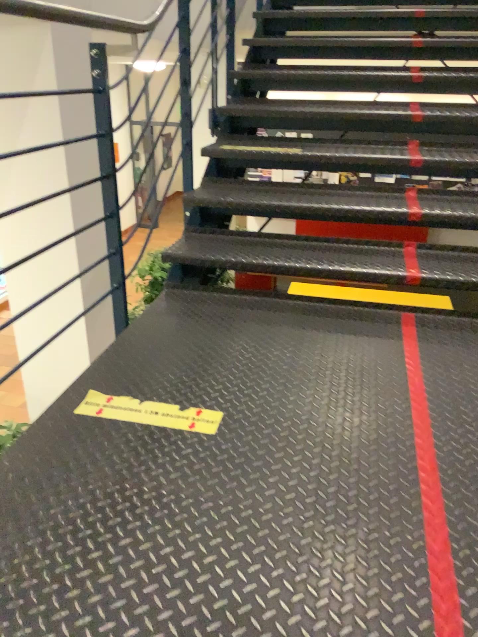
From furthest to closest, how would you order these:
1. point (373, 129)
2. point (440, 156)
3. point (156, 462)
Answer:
point (373, 129)
point (440, 156)
point (156, 462)

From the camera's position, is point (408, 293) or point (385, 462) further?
point (408, 293)

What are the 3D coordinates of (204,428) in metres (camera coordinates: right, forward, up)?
(-0.09, 1.38, -0.30)

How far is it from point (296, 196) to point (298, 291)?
1.80ft

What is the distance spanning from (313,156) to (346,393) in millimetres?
1490

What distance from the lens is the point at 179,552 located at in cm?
102

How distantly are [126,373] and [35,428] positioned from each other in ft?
1.08

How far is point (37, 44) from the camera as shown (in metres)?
3.04

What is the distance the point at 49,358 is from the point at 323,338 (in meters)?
2.54

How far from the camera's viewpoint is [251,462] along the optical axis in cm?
127

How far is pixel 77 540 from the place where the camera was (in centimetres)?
104

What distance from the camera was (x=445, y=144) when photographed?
8.28 ft

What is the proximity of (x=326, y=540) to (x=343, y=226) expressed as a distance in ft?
5.02

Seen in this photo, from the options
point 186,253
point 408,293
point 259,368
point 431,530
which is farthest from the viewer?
point 186,253

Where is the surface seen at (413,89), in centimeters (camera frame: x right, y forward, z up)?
(96, 290, 122)

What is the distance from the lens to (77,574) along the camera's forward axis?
976 millimetres

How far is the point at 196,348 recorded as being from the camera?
70.9 inches

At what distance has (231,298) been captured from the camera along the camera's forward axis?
218 centimetres

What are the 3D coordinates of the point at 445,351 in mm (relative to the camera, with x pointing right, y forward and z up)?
(714, 1815, -135)

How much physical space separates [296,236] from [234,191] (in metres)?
0.40

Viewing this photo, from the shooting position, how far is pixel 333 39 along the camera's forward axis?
10.3 ft

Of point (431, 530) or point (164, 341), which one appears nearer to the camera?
point (431, 530)

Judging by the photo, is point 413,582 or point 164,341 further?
point 164,341
